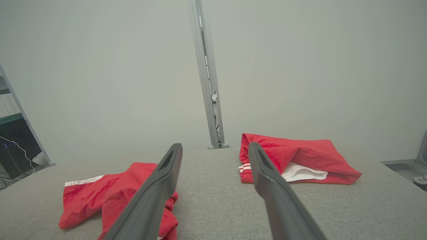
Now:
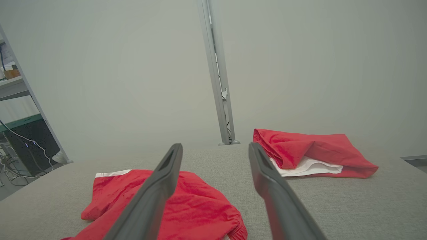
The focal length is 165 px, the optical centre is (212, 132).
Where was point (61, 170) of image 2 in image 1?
[40, 174]
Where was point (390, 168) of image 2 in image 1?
[373, 174]
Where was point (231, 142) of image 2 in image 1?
[220, 145]
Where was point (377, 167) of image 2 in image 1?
[360, 173]
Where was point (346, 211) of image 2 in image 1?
[330, 218]
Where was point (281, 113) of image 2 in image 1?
[270, 117]
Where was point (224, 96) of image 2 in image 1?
[213, 99]
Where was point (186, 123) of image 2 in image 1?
[175, 126]
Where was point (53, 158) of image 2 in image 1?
[33, 160]
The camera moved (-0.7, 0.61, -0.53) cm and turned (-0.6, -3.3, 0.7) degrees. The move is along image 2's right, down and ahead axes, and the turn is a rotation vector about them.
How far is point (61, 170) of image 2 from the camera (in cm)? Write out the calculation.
In image 1: (40, 174)
Lens distortion: too large to triangulate
Depth by eye ≈ 55.5 cm
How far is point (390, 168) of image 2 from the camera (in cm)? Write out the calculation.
In image 1: (373, 174)
Lens distortion: too large to triangulate
Depth by eye ≈ 29.5 cm
